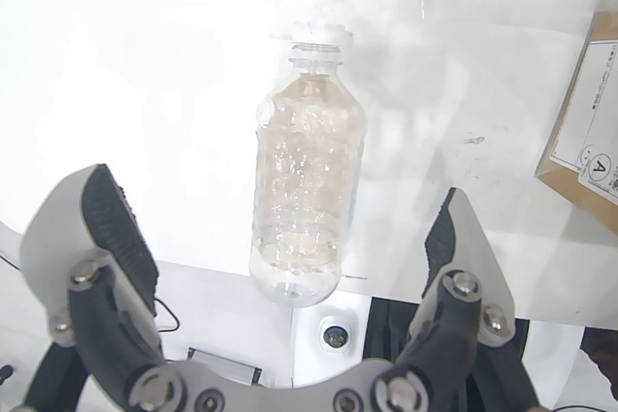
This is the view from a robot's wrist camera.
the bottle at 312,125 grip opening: 62 mm
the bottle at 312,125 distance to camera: 181 mm
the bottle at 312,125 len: 172 mm
